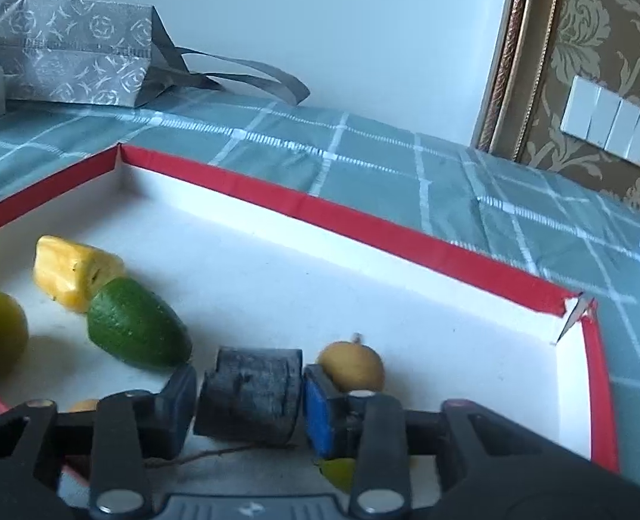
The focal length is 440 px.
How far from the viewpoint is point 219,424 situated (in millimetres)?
122

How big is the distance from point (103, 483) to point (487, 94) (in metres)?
0.642

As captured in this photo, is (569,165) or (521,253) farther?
(569,165)

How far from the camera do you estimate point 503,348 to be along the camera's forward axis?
0.227 m

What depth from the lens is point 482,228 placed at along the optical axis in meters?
0.356

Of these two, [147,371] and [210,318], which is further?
[210,318]

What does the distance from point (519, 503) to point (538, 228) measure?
38.2 centimetres

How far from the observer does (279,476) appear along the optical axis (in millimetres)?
147

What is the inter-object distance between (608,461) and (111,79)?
517 millimetres

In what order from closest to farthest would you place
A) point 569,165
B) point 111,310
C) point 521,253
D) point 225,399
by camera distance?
point 225,399 → point 111,310 → point 521,253 → point 569,165

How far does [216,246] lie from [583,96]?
23.34 inches

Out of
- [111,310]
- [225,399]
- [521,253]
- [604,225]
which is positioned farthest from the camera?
[604,225]

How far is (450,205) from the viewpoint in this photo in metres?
0.376

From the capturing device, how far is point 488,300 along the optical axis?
241 millimetres

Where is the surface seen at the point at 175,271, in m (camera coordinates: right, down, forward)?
(-0.076, 0.006, 0.227)

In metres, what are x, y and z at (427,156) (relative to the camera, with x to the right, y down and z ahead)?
(0.122, -0.114, 0.478)

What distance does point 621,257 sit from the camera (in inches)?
15.20

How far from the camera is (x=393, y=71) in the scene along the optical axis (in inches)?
25.46

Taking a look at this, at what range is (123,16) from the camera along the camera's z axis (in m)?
0.383

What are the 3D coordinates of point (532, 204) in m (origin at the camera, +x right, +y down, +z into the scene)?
(0.227, -0.058, 0.432)

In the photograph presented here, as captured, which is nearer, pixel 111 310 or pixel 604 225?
pixel 111 310

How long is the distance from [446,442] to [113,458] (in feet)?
0.200

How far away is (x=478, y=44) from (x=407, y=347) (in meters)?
0.574
